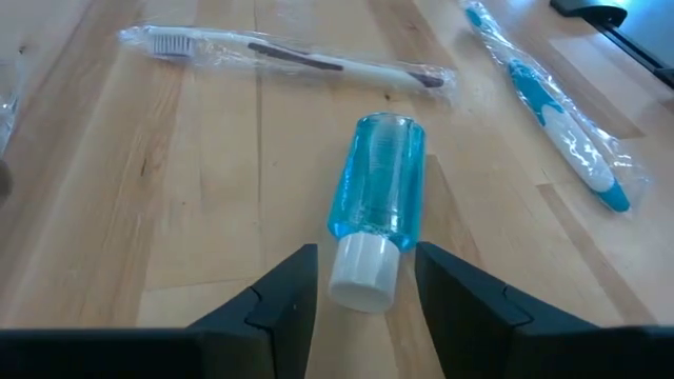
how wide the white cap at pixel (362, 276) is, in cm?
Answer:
I'd put it at 2.1 cm.
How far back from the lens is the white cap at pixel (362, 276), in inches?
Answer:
I'd say 4.3 in.
